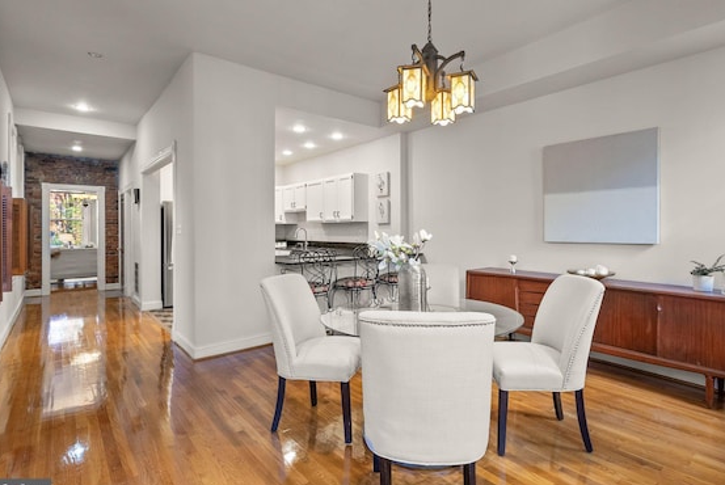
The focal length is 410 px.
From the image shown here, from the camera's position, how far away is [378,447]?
1682 mm

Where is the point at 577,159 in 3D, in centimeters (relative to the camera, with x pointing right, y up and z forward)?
(205, 79, 379)

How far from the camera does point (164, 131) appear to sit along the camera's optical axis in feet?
16.3

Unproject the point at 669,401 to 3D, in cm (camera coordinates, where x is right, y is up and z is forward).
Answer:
(221, -114, 290)

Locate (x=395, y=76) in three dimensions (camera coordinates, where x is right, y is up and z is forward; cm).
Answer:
(37, 185, 450)

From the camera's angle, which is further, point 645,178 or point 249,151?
point 249,151

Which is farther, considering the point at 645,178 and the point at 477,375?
the point at 645,178

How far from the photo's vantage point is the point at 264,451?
7.77 ft

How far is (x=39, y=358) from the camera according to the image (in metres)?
4.13

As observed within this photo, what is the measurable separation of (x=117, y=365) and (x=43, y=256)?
551cm

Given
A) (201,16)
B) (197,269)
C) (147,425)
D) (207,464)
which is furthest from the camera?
(197,269)

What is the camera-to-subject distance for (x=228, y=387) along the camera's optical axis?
3338mm

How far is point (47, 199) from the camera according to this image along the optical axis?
8.15m

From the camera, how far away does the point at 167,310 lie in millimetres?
6413

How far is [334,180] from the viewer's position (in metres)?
6.61

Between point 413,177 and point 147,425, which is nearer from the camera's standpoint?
point 147,425

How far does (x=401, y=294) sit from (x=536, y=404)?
4.35 feet

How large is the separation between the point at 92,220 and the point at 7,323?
6665mm

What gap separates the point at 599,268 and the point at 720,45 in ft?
6.21

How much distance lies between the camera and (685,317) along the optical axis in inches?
114

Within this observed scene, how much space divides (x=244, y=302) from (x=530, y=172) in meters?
3.28

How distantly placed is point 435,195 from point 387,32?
2.34 meters

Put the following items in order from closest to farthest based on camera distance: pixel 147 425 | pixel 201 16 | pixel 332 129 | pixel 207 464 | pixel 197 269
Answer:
pixel 207 464 < pixel 147 425 < pixel 201 16 < pixel 197 269 < pixel 332 129
